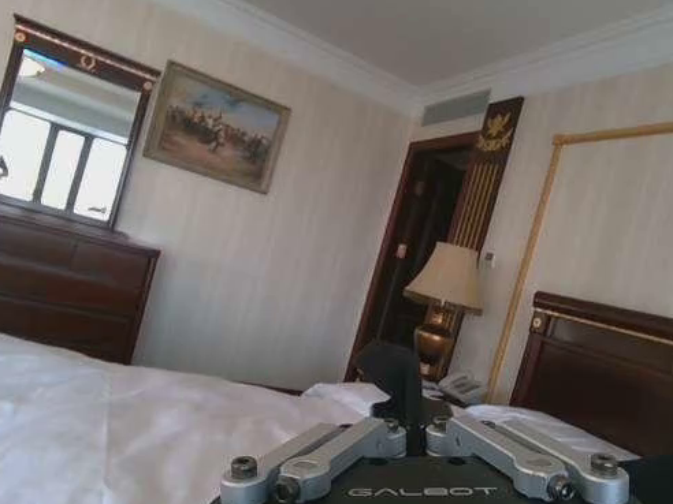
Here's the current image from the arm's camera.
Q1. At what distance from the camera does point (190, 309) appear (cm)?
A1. Approx. 359.5 cm.

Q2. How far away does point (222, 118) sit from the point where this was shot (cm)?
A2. Approx. 357.3 cm.

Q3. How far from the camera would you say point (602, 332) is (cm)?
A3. Approx. 215.4 cm.

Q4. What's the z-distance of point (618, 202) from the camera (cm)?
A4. Approx. 228.0 cm.

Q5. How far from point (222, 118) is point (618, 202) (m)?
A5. Approx. 2.427 m.

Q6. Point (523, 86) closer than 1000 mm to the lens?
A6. No.

